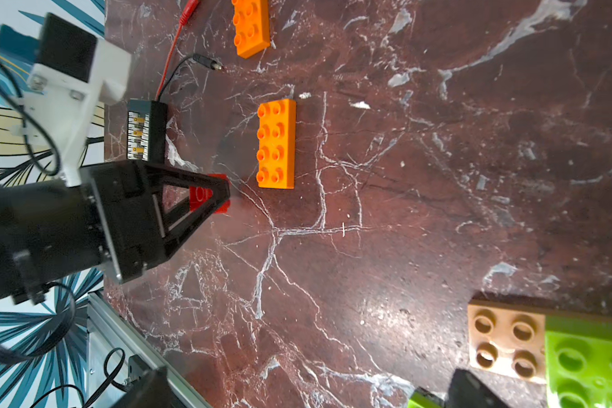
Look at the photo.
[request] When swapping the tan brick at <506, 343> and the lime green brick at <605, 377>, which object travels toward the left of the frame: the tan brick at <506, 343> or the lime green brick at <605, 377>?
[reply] the lime green brick
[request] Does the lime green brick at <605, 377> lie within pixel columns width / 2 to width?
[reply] yes
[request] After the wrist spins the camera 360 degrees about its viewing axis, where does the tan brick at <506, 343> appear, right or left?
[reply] right
